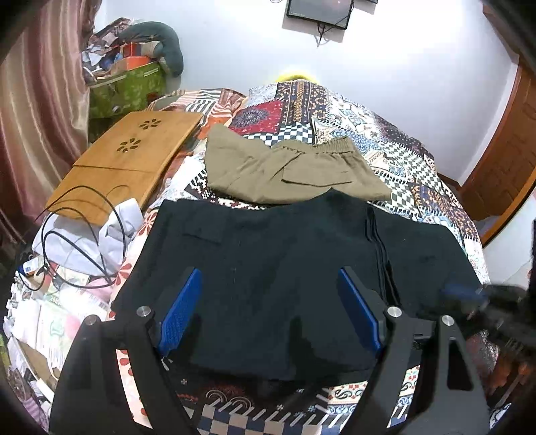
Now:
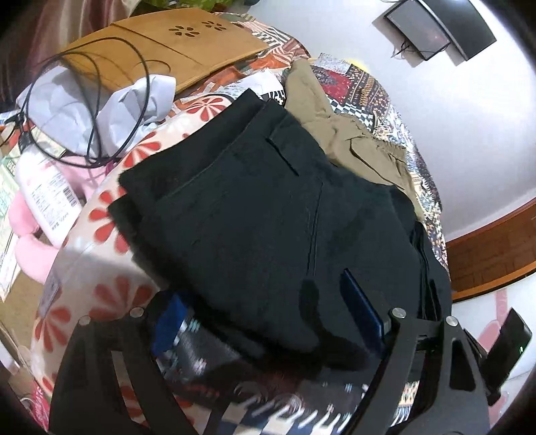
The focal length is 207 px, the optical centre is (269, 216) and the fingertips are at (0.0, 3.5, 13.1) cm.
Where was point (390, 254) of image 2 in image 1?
[319, 266]
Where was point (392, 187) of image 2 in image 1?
[329, 192]
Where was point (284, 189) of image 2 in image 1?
[208, 264]
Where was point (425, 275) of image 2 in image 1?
[381, 260]
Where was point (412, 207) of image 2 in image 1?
[355, 199]
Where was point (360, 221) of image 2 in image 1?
[284, 252]
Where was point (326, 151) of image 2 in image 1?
[254, 199]
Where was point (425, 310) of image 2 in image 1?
[386, 297]
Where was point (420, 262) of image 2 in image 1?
[375, 250]
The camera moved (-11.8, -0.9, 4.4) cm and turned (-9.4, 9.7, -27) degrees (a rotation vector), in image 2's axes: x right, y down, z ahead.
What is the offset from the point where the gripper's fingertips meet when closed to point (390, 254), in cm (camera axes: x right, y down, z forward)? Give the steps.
In image 1: (319, 266)
Lens distortion: too large to triangulate
Depth: about 17.1 cm
Right of the camera: about 11.6 cm
Down from the camera: about 3.6 cm
From the fingertips = (right, down, depth) - fingertips = (11.6, 3.6, 17.1) - (0.0, 3.5, 13.1) = (11.6, 0.1, 4.0) cm
Would closing now pinch that exact spot? no
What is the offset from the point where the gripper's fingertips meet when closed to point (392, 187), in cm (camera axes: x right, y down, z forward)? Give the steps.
In image 1: (329, 192)
Lens distortion: too large to triangulate
Depth: about 25.0 cm
Right of the camera: about 17.3 cm
Down from the camera: about -4.0 cm
From the fingertips = (right, down, depth) - fingertips = (17.3, -4.0, 25.0) - (0.0, 3.5, 13.1) = (17.3, -7.5, 11.9) cm
Would closing now pinch that exact spot? no
